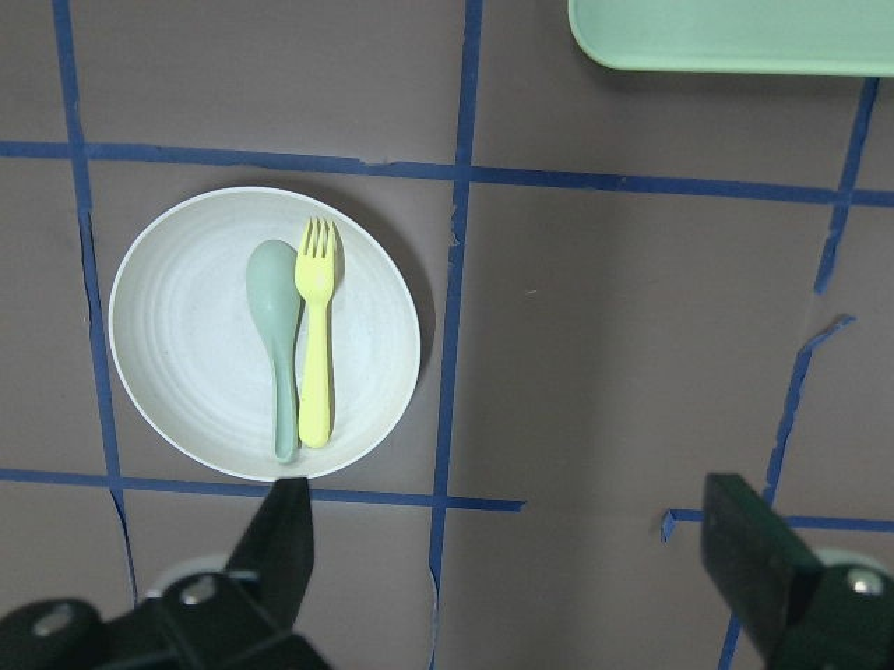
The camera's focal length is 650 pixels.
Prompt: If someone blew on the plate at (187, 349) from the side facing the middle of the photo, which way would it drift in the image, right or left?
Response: left

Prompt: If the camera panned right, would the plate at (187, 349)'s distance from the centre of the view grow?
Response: yes

